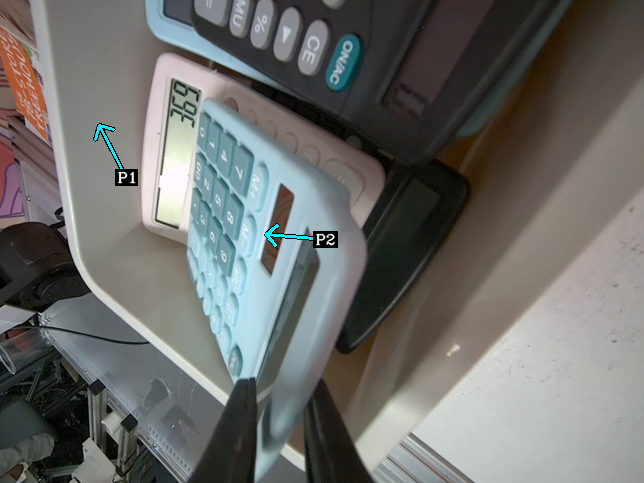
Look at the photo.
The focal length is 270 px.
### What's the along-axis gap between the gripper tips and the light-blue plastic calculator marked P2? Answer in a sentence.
Ignoring sideways offset, the light-blue plastic calculator marked P2 is ahead of the fingertips along the tool axis by 1.4 in.

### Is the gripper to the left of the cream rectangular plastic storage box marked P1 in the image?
Nope.

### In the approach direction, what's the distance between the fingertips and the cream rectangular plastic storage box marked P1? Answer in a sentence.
The approach depth from the fingertips to the cream rectangular plastic storage box marked P1 is about 4.2 in.

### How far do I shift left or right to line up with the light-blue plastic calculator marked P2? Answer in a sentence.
The off-center distance of the light-blue plastic calculator marked P2 from the gripper centerline is 0.3 in to the left.

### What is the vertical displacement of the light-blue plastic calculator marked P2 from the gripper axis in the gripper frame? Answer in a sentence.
In the wrist camera image, the vertical offset of the light-blue plastic calculator marked P2 from the gripper's pointing line is 1.6 in up.

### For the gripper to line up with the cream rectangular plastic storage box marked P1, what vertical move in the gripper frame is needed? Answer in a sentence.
In the wrist camera image, the vertical offset of the cream rectangular plastic storage box marked P1 from the gripper's pointing line is 2.9 in up.

